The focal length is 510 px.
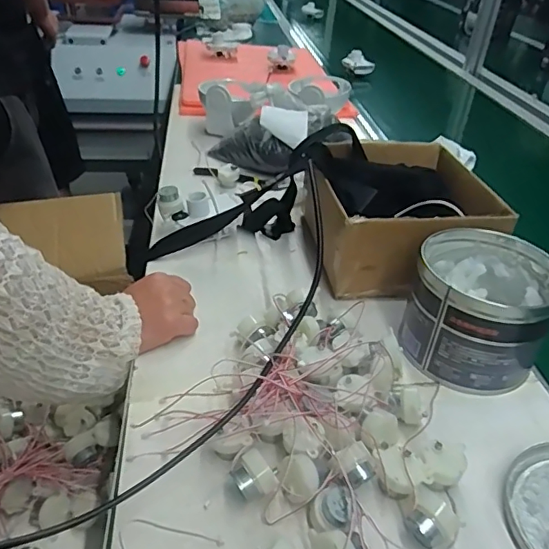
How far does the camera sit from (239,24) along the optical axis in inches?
65.64

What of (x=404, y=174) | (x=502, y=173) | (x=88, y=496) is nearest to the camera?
(x=88, y=496)

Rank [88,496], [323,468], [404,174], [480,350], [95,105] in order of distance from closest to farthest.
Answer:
[323,468] < [480,350] < [88,496] < [404,174] < [95,105]

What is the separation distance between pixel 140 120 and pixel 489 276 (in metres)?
1.234

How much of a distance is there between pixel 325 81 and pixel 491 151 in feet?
2.928

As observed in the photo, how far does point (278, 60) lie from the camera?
126.0 cm

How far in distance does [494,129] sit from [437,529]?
157.5 centimetres

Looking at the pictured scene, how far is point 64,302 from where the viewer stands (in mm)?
409

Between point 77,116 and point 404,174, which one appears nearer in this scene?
point 404,174

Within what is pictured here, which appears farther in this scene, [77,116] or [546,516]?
[77,116]

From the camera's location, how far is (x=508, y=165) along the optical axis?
1678 mm

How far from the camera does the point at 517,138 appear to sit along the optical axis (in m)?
1.628

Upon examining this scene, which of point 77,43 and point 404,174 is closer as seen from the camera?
point 404,174

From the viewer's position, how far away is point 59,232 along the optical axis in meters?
0.699

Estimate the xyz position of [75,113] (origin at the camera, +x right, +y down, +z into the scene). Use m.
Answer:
(-0.575, -0.465, 1.486)

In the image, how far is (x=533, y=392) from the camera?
475mm

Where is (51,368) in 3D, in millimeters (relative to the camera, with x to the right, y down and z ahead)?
(-175, 74, 402)

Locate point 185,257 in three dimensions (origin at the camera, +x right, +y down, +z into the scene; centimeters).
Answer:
(-10.7, -2.1, 62.0)

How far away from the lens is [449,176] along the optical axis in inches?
25.41

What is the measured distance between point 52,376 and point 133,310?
10.0cm

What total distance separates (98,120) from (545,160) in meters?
1.364

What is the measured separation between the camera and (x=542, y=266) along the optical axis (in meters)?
0.488

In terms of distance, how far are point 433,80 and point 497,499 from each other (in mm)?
2347
